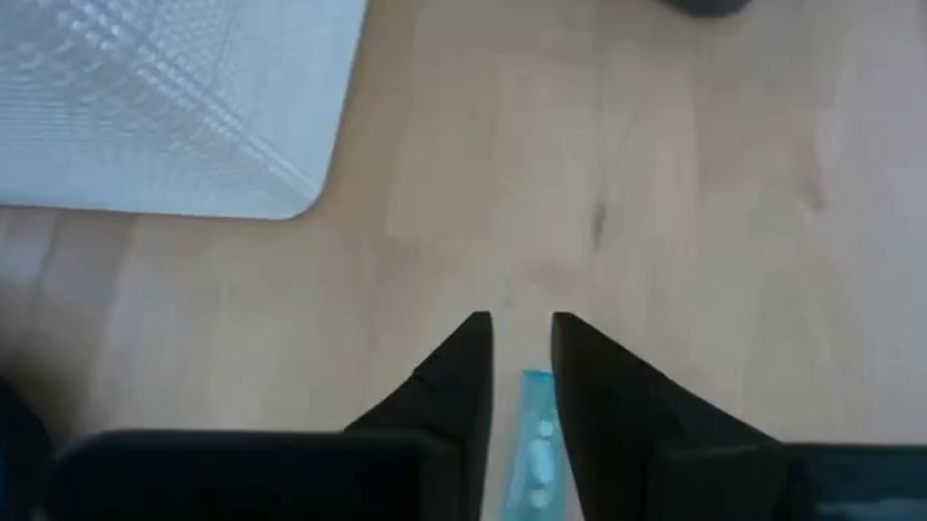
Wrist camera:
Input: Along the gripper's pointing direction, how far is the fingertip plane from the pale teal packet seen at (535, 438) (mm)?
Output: 64 mm
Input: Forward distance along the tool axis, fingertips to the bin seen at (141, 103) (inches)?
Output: 2.2 in
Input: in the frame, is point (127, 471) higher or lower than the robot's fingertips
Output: lower
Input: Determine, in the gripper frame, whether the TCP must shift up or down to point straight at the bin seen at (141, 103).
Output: up
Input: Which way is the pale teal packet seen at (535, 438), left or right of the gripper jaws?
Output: right
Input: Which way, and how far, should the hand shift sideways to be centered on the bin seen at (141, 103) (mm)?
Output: left by 107 mm
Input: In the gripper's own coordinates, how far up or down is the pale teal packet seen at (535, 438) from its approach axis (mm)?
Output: down by 83 mm
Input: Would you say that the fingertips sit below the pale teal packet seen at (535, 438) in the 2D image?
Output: no
